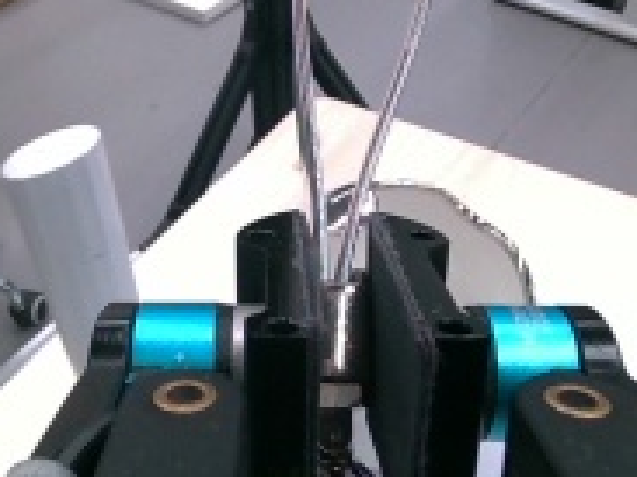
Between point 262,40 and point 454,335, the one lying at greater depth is point 262,40.
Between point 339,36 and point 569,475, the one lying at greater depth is point 339,36.
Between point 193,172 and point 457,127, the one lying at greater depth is point 457,127.
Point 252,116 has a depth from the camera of 5.2 ft.
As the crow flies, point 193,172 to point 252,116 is 1.0 ft.
